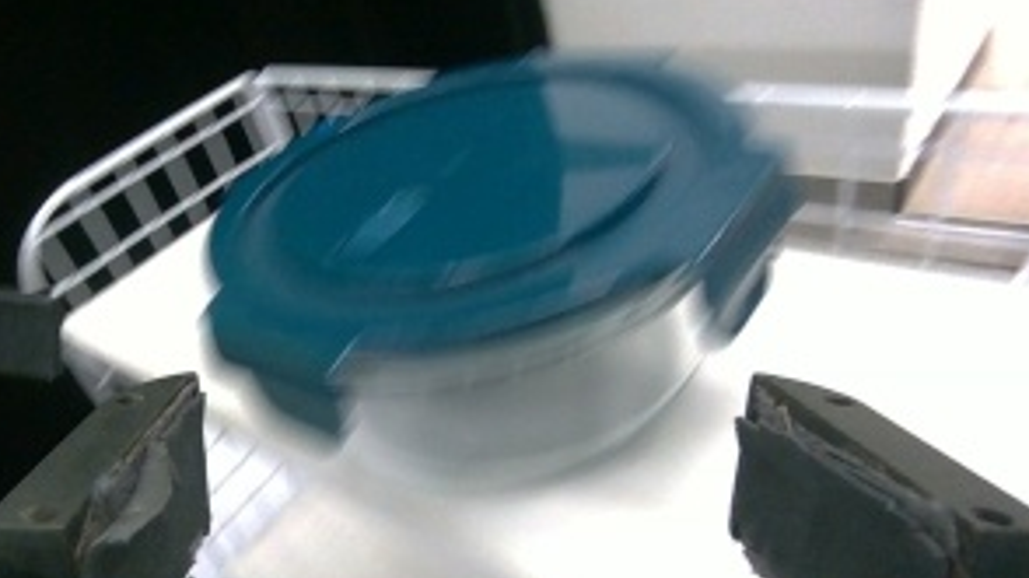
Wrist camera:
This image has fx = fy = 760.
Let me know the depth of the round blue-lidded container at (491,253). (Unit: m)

0.173

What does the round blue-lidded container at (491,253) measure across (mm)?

129

